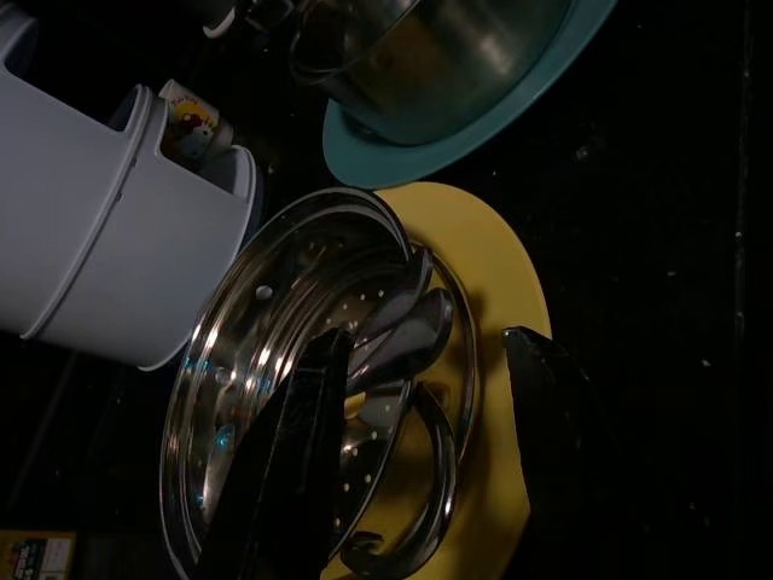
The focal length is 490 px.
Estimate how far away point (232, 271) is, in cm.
27.8
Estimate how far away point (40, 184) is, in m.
0.319
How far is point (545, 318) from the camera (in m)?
0.169
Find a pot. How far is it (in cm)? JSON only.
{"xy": [414, 67], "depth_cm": 23.0}
